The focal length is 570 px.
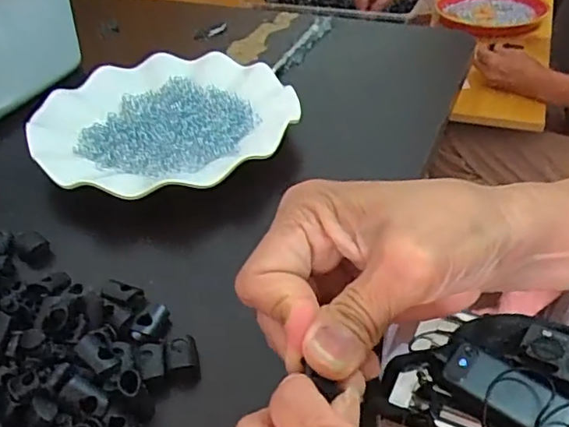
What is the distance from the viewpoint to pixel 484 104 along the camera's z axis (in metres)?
0.87

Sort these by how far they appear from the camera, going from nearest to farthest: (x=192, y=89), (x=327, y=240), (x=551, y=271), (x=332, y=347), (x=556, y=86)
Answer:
(x=332, y=347)
(x=327, y=240)
(x=551, y=271)
(x=192, y=89)
(x=556, y=86)

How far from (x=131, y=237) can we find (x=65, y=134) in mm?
105

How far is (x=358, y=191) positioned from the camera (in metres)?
0.23

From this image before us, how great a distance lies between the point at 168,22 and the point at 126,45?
0.173 ft

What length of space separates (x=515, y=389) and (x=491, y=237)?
54.1 cm

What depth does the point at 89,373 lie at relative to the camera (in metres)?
0.25

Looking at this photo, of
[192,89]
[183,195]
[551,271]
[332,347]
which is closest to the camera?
[332,347]

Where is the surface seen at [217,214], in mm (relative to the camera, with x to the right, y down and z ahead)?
(-43, 1, 368)

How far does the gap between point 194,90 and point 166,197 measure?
13.9 cm

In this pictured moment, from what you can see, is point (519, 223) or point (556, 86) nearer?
point (519, 223)

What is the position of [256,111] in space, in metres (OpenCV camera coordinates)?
(-0.020, -0.074, 0.418)

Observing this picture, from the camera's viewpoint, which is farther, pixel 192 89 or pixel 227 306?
pixel 192 89

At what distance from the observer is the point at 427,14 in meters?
1.07

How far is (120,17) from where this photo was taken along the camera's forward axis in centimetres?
58.8

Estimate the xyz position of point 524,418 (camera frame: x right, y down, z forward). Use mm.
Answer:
(282, 241, 672)

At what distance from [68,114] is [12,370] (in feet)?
0.76

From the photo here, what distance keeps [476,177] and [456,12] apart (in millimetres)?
370

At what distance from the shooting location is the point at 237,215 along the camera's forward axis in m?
0.38

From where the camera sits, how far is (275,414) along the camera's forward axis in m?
0.17

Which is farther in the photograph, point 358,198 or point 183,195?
point 183,195

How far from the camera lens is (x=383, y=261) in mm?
196

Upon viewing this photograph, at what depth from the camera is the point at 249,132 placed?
406 millimetres
